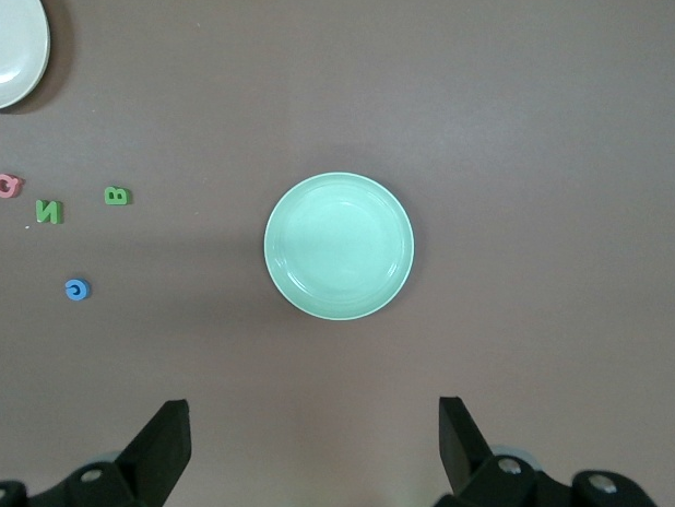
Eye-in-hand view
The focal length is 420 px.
### Tell me which of the spot at pixel (x=546, y=122) and the spot at pixel (x=393, y=493) sits nearer to the lens.
the spot at pixel (x=546, y=122)

### How far into the scene is the spot at pixel (x=143, y=438), counting from the camera?
about 12.2 centimetres

### i need the depth for the spot at pixel (x=260, y=92)
about 55.5 centimetres

### For this image, determine the depth of the spot at pixel (x=24, y=450).
about 66.7 centimetres

### What is the true 3D distance from the spot at pixel (x=546, y=122) to the spot at pixel (x=393, y=493)?
about 57.5 centimetres

### Give me the depth of the spot at pixel (x=19, y=184).
about 59.0 centimetres

### In this picture, how far from the camera is the spot at pixel (x=261, y=436)?
about 63.9 centimetres

